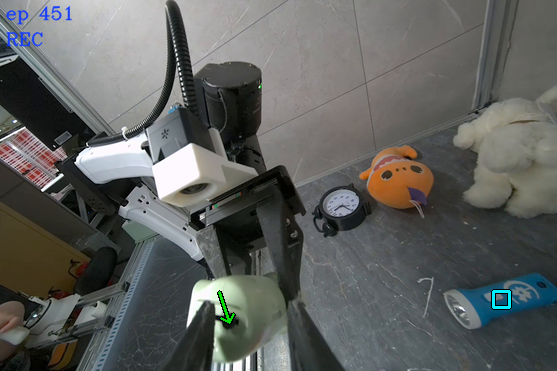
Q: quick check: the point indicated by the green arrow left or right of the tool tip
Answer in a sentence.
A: Relative to the end effector, the point indicated by the green arrow falls on the left.
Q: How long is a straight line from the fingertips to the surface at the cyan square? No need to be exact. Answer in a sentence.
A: The distance separating the surface at the cyan square from the fingertips is 40 centimeters.
